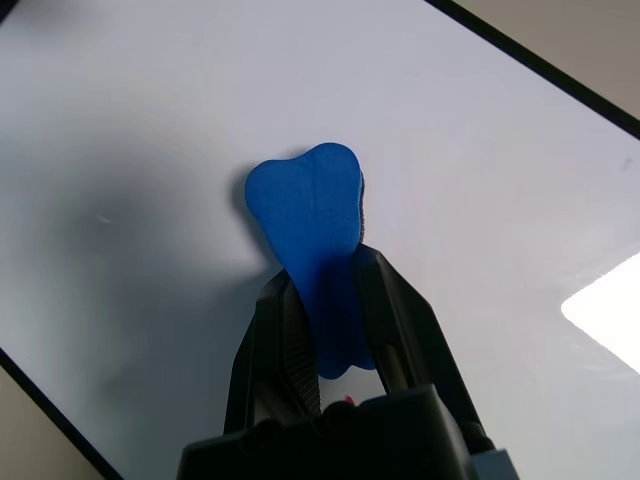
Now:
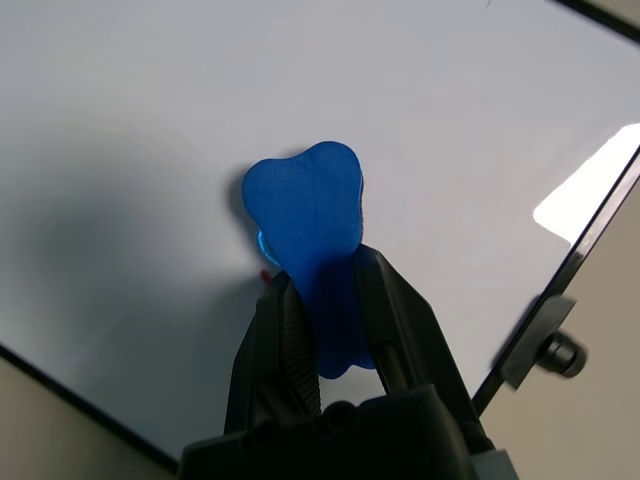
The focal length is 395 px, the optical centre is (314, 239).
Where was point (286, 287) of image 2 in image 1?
on the gripper
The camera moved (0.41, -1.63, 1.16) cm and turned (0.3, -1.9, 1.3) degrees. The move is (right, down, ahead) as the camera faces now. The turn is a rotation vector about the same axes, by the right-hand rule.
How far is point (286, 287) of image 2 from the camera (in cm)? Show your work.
In image 1: it moves with the camera, so can't triangulate
Depth by eye ≈ 12.0 cm
